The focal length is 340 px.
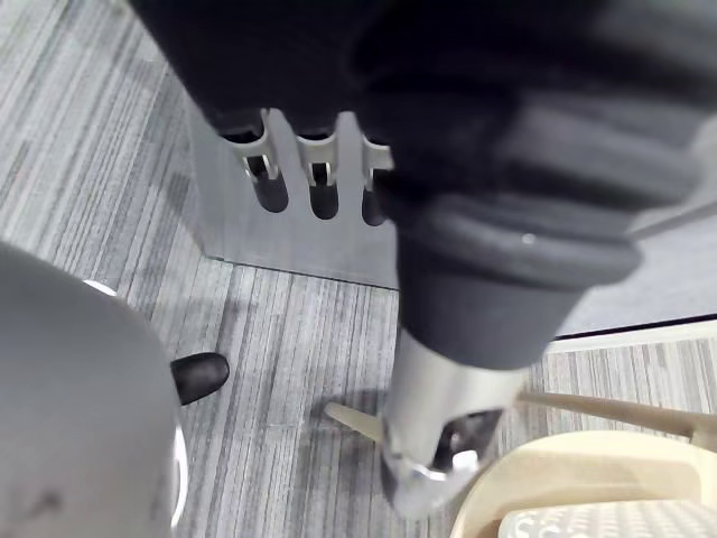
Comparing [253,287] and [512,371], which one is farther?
[253,287]

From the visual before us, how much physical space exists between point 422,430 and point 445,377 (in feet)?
0.05

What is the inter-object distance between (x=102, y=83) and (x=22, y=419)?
2.355ft

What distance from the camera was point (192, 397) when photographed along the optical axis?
0.49 meters

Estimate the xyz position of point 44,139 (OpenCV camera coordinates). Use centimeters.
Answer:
(-52.8, -22.9, 55.0)

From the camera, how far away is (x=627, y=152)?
45 millimetres

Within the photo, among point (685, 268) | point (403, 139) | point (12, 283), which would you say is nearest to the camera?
point (403, 139)

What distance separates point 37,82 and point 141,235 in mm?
326

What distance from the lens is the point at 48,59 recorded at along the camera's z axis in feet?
1.91

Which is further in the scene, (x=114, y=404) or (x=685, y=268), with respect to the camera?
(x=685, y=268)

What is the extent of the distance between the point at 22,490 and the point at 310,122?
0.15 meters

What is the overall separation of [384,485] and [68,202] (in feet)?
2.24

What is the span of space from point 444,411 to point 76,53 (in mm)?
872

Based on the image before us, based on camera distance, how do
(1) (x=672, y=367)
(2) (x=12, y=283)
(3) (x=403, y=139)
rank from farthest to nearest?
(1) (x=672, y=367) > (2) (x=12, y=283) > (3) (x=403, y=139)

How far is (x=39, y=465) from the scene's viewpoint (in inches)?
4.63

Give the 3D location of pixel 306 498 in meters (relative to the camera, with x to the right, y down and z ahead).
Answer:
(-0.097, 0.356, 0.548)

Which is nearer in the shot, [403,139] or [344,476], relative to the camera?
[403,139]

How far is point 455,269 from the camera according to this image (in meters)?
0.06

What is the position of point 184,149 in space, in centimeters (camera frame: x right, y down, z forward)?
(-32.9, -23.4, 61.3)

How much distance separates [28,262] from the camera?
6.37 inches

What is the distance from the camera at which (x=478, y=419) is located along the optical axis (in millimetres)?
65

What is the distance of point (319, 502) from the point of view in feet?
1.82

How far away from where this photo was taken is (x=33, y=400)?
12.1 cm
